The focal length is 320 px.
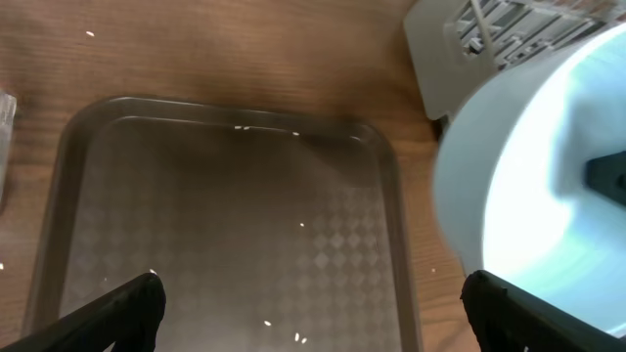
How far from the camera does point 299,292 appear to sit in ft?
0.91

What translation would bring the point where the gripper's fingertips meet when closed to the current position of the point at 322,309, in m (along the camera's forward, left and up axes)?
(0.186, -0.007, -0.084)

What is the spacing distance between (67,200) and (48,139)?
0.06m

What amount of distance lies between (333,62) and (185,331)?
12.18 inches

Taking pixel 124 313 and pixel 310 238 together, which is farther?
pixel 310 238

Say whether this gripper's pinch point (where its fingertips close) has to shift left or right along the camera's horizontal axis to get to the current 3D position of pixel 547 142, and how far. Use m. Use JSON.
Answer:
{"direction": "right", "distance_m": 0.119}

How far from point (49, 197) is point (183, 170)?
0.10 meters

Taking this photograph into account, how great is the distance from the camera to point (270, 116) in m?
0.32

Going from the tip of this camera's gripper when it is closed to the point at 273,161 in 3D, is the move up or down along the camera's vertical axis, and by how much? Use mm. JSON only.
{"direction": "up", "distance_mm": 48}

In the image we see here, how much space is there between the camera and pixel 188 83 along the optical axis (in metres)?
0.30

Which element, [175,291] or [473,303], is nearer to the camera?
[473,303]

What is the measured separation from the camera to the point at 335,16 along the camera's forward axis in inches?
15.58

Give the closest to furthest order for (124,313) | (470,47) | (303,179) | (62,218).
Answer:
(124,313) → (62,218) → (303,179) → (470,47)

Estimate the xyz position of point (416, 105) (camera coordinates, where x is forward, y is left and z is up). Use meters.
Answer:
(0.397, -0.126, 0.089)

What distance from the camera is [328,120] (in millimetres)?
338

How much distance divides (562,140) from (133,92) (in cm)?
32.0

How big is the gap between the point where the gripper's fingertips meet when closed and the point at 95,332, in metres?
0.05

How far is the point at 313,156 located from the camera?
1.060 feet

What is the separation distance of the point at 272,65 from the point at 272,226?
0.574 feet

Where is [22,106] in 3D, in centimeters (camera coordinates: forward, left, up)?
(25.1, 23.4, 5.6)

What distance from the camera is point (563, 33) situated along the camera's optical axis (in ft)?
1.47

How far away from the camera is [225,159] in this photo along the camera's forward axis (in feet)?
0.96

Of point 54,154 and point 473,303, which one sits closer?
point 473,303

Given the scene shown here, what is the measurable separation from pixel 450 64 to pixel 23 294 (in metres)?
0.44

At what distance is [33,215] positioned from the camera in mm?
232

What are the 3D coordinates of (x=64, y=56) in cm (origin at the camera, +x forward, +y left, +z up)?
(27.3, 21.9, 10.5)

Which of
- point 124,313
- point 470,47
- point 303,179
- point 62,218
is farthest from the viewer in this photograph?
point 470,47
